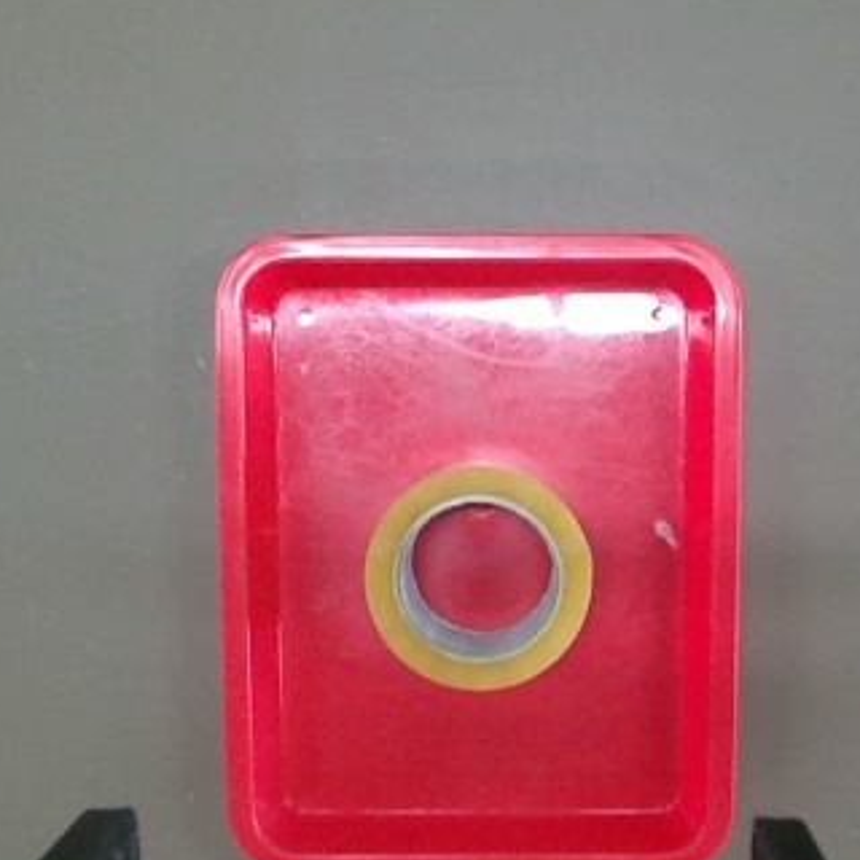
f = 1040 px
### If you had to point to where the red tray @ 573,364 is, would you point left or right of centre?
right

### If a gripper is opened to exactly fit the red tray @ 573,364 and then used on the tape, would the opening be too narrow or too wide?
too wide

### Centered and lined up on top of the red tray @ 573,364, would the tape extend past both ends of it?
no

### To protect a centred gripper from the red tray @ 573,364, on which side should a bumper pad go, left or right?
right

